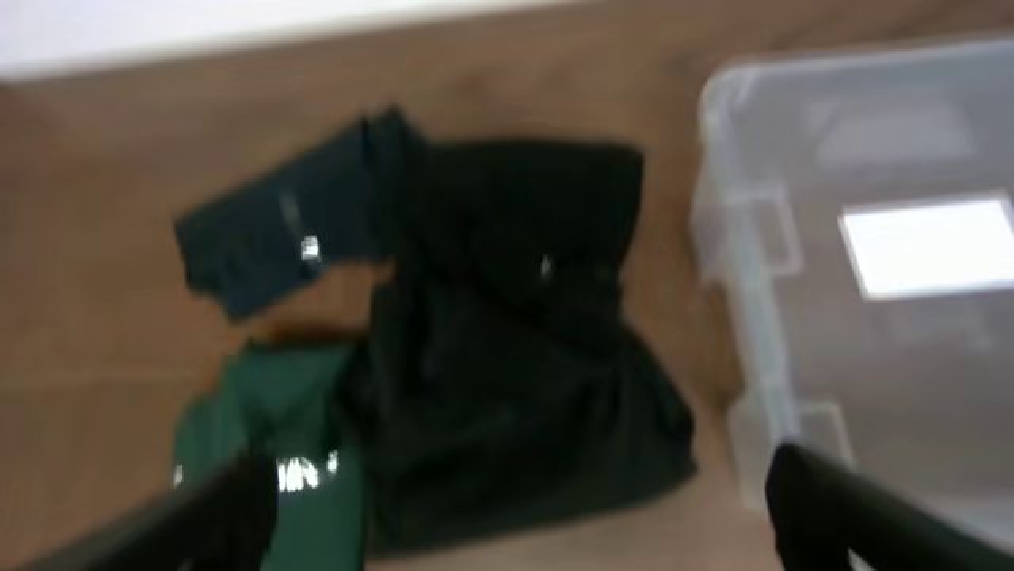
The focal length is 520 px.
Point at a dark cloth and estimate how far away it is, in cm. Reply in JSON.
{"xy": [518, 422], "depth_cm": 32.3}
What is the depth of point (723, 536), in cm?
34.0
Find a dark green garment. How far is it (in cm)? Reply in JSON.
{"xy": [270, 411], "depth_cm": 34.1}
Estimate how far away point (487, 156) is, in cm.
42.8
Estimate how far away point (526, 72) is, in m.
0.49
